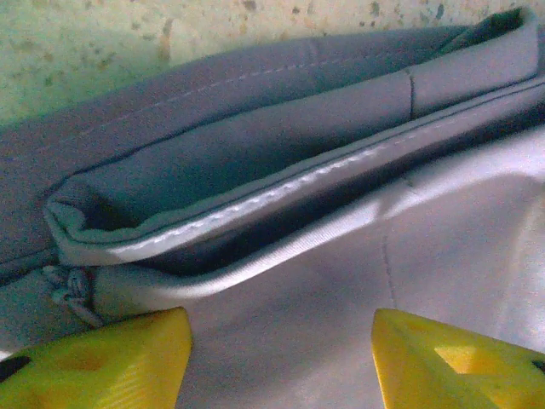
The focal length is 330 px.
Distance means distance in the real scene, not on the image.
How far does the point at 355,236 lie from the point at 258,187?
45mm

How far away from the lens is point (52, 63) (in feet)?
0.226

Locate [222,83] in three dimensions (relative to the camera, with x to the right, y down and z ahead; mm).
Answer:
(-12, -28, 78)

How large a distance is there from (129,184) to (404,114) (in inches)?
2.73

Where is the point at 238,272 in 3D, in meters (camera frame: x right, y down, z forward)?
(-0.008, 0.015, 0.074)

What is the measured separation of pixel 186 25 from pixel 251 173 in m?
0.038

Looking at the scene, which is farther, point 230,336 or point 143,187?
point 230,336

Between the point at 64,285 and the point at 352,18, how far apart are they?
0.102m

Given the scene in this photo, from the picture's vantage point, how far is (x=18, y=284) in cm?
7.0

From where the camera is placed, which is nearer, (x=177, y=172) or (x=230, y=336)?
(x=177, y=172)

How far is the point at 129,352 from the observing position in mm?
66

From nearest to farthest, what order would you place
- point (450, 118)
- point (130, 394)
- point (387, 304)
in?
point (130, 394) → point (450, 118) → point (387, 304)

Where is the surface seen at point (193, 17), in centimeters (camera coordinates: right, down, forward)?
(-1.9, -4.4, 7.7)

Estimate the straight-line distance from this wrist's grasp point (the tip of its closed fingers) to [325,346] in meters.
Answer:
0.030

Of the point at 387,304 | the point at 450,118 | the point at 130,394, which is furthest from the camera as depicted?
the point at 387,304

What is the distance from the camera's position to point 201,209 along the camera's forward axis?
0.067 metres

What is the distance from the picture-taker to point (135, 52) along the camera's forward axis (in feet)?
0.245

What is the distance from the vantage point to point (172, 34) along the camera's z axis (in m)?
0.077

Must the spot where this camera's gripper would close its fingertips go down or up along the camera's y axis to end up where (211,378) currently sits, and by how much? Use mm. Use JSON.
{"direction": "down", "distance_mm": 18}

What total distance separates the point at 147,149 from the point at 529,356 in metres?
0.088

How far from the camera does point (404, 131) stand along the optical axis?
0.265ft

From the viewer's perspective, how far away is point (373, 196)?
82 mm

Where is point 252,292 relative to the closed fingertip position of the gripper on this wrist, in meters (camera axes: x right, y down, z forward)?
(-0.007, -0.009, 0.002)

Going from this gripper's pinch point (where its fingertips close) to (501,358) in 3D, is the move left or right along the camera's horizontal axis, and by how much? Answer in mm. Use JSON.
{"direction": "right", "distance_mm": 43}

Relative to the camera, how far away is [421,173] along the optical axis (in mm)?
85

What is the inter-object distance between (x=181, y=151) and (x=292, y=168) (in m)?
0.025
